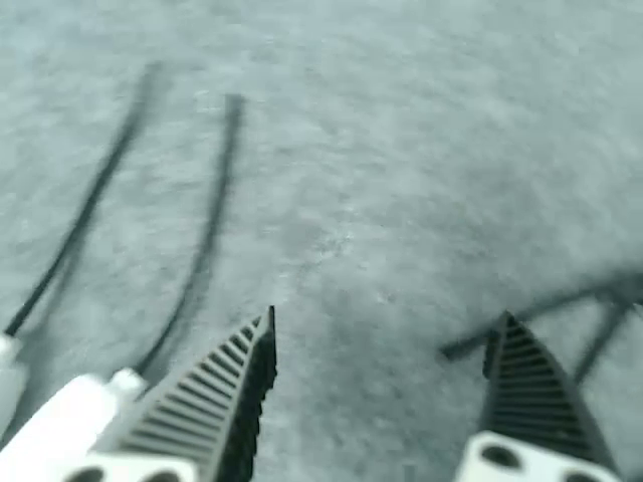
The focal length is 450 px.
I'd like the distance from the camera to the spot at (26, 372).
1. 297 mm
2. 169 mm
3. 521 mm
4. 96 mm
2
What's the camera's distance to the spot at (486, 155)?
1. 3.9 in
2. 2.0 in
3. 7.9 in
3
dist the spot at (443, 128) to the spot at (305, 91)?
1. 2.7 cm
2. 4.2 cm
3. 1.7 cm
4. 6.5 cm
4
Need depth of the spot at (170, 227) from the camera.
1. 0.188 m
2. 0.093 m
1
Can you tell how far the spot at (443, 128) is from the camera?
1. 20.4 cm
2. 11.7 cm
1
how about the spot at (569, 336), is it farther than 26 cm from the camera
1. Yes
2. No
2
